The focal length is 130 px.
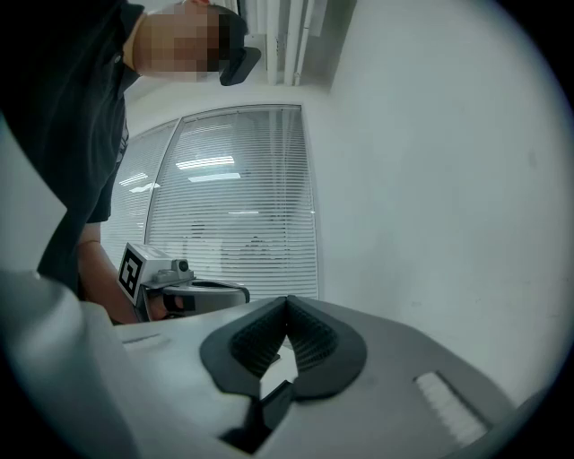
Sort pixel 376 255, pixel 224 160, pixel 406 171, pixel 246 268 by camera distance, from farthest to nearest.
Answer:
1. pixel 224 160
2. pixel 246 268
3. pixel 376 255
4. pixel 406 171

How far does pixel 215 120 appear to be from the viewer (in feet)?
2.849

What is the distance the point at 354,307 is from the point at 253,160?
1.063m

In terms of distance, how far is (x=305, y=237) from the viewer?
2.472ft

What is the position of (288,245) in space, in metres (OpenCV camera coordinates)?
(0.003, 0.088, 0.739)

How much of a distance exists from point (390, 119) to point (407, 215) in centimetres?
45.5

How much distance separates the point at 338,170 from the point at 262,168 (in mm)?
495

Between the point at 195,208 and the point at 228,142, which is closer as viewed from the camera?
the point at 195,208

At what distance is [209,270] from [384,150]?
3.642 feet

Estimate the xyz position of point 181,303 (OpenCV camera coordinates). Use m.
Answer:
(-0.114, 0.079, 0.112)

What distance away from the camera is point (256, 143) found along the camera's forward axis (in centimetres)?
84.0

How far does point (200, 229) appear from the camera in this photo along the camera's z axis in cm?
71.4

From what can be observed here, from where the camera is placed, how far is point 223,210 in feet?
2.441

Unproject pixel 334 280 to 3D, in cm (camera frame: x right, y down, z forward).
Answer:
(26.0, 28.1, 70.0)

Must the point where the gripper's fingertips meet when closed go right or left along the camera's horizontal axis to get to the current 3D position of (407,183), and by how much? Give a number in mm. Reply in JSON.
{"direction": "right", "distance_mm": 492}

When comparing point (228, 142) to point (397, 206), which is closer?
point (397, 206)

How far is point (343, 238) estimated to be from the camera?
2.435 feet

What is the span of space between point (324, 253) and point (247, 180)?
62.2 centimetres

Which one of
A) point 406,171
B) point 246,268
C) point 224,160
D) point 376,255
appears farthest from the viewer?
point 224,160

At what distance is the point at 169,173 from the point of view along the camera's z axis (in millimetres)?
756

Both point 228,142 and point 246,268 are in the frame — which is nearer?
point 246,268

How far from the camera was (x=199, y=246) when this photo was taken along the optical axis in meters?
0.697

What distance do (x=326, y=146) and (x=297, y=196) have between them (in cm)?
45.0

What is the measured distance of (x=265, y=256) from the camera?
0.720 metres

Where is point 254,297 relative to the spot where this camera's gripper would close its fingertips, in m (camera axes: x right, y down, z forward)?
(-0.175, 0.315, 0.572)

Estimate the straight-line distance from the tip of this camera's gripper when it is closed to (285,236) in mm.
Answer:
640

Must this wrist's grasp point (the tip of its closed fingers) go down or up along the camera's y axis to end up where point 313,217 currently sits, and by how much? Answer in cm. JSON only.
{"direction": "up", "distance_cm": 12.1}
